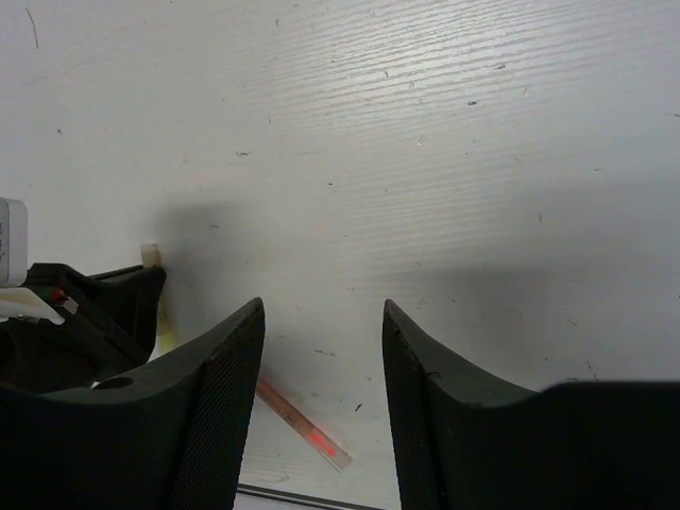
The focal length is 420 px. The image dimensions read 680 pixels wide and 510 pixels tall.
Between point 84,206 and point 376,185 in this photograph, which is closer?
point 376,185

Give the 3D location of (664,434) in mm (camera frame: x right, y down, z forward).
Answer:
(25, 13, 32)

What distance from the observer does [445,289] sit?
0.264 m

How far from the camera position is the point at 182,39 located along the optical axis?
278 mm

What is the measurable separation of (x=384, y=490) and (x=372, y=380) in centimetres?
10.2

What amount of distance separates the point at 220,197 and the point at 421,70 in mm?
163

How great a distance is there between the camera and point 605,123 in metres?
0.208

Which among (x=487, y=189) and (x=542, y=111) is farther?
(x=487, y=189)

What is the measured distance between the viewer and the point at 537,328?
250 mm

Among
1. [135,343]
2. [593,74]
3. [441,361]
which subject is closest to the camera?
[441,361]

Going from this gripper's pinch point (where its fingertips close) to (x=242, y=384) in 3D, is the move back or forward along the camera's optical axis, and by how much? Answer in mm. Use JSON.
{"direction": "back", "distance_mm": 35}

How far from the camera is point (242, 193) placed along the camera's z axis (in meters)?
0.297

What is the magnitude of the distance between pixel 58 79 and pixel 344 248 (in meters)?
0.268

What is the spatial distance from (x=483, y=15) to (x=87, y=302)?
0.268m

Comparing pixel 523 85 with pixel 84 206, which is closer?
pixel 523 85

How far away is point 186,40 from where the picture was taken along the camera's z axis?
10.92 inches

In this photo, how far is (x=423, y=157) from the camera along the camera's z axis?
0.245 m

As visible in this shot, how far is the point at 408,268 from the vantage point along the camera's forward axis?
26.8 cm

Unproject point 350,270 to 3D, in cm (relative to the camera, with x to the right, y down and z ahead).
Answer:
(0.7, 0.6, 28.4)

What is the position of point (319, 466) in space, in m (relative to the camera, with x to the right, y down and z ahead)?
(-0.018, 0.174, 0.351)

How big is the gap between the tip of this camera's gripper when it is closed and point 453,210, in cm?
13.1

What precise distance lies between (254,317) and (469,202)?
16.1cm

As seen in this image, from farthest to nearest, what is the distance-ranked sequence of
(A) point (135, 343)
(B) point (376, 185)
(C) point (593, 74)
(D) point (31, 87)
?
(D) point (31, 87)
(A) point (135, 343)
(B) point (376, 185)
(C) point (593, 74)

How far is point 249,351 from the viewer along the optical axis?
0.122 m

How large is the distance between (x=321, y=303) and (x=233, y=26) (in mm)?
192

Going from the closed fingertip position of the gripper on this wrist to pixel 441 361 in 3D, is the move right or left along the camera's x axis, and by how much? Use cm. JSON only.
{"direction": "right", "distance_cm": 2.8}

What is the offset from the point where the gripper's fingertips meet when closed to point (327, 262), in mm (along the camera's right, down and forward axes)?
(-2, -16, 139)
